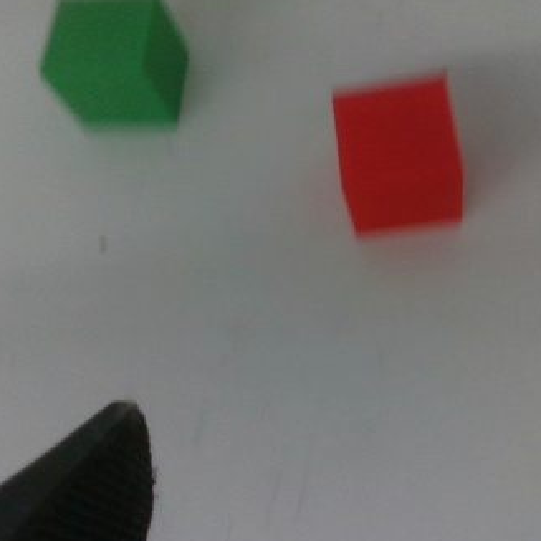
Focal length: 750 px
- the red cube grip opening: 0.048 m
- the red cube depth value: 0.298 m
